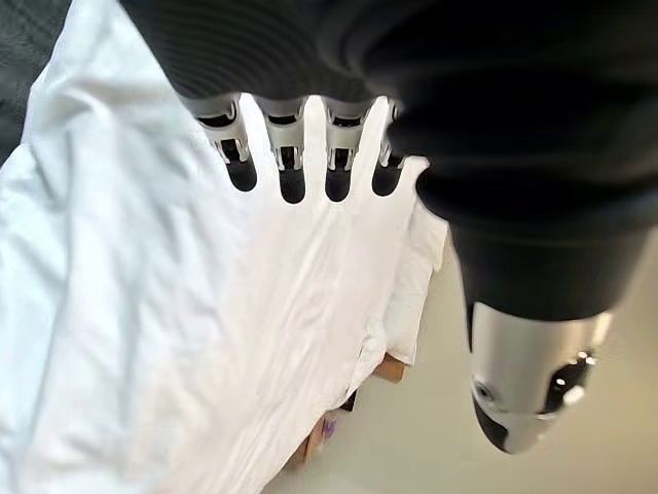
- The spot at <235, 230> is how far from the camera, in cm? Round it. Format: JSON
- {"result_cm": 26}
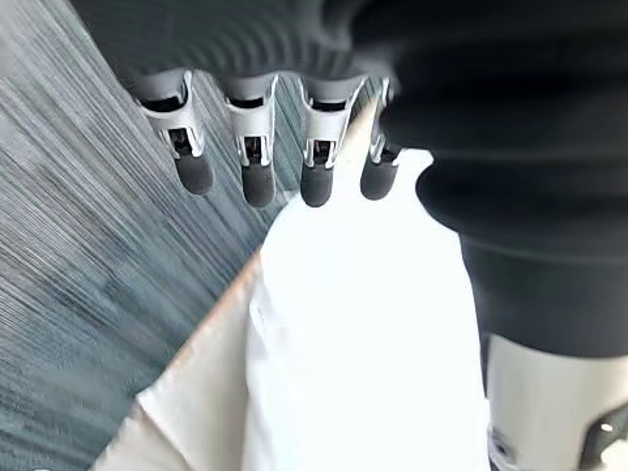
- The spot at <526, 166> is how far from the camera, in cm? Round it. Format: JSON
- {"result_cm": 6}
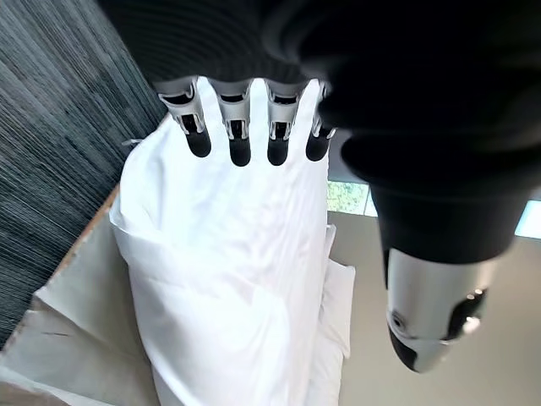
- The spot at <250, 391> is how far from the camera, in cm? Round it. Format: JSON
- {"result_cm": 40}
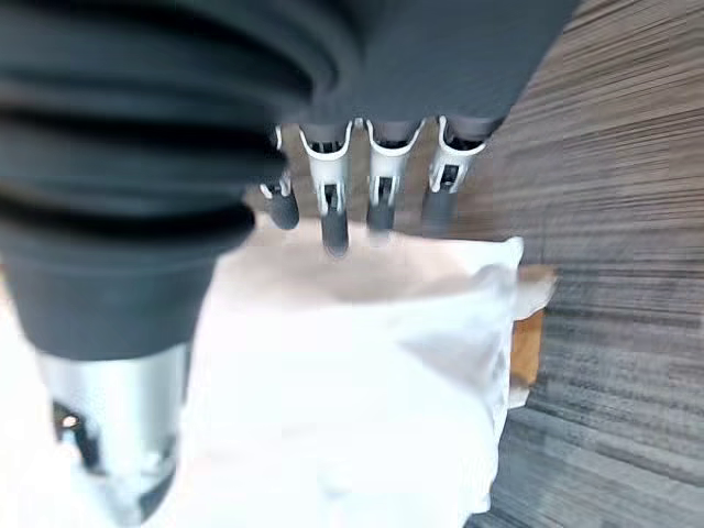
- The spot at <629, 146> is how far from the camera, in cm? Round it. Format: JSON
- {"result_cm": 49}
